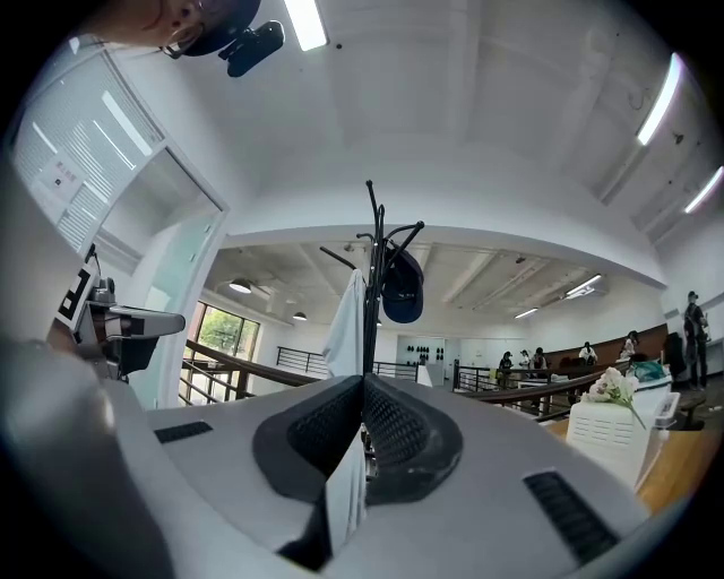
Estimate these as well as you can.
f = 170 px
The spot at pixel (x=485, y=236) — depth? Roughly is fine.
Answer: around 118 cm
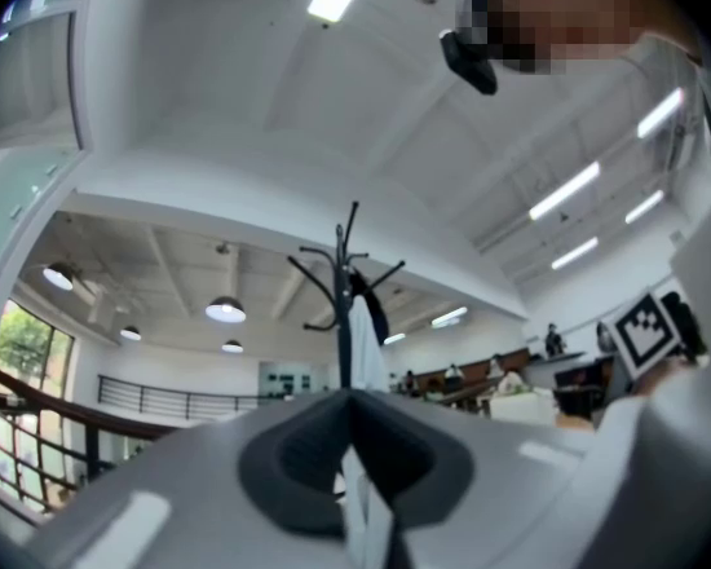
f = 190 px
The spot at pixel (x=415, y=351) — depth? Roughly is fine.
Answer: around 666 cm
